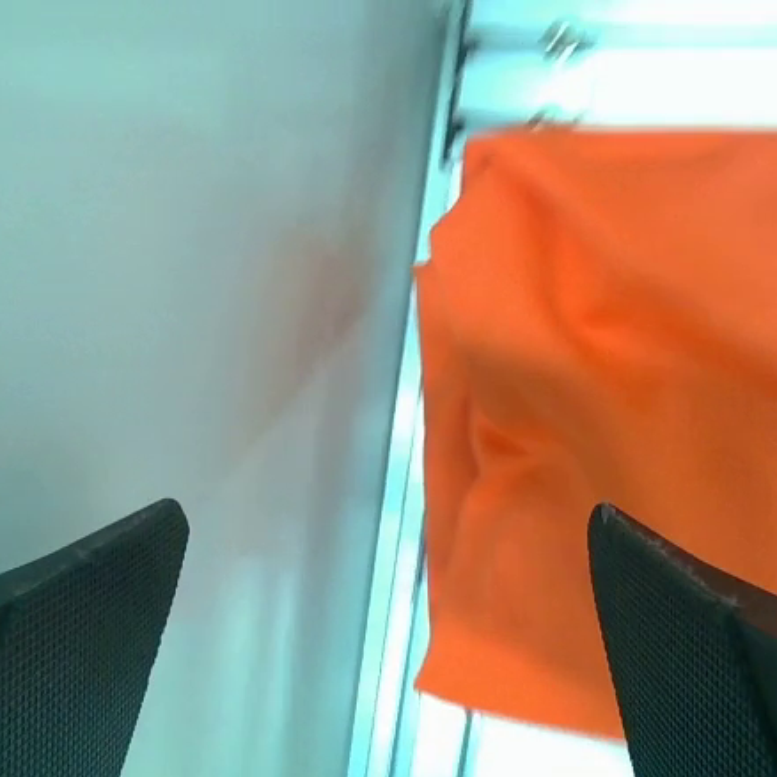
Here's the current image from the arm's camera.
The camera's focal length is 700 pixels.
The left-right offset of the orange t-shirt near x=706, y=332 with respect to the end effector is 0.089 metres to the right.
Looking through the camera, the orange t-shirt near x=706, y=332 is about 0.196 metres away.
